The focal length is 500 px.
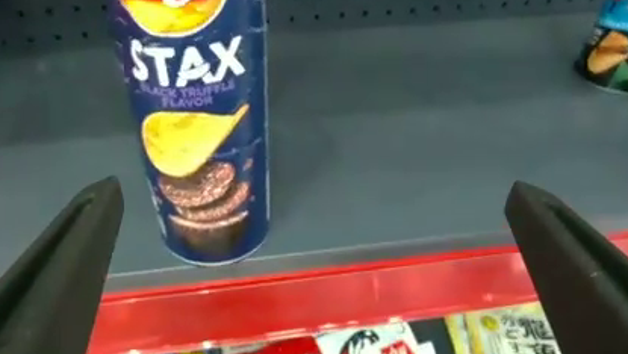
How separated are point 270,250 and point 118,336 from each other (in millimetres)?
93

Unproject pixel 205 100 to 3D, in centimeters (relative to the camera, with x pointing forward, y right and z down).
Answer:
(20.0, -4.4, -3.0)

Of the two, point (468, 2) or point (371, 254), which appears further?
point (468, 2)

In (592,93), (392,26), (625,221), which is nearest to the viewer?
(625,221)

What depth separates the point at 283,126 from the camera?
374 millimetres

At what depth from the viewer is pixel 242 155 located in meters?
0.228

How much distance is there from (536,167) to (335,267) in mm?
169

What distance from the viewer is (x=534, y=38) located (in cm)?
50.4

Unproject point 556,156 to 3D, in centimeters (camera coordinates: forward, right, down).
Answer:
(35.8, 16.7, -1.3)

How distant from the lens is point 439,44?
1.599ft

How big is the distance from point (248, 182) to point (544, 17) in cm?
43.8

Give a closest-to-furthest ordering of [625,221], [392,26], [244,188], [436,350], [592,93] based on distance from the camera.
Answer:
[244,188]
[625,221]
[592,93]
[392,26]
[436,350]

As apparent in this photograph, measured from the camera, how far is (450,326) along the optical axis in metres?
0.698

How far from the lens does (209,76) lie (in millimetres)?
194

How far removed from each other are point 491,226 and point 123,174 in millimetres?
235

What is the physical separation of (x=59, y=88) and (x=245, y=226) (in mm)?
253

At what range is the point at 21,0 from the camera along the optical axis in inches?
16.86

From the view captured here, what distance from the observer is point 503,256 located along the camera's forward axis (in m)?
0.280

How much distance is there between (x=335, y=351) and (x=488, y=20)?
421 millimetres

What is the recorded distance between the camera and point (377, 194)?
0.319m

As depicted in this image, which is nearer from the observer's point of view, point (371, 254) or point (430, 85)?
point (371, 254)

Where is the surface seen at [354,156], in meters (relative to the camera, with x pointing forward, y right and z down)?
(0.350, 0.027, -0.013)

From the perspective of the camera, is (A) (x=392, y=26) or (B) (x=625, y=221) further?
(A) (x=392, y=26)
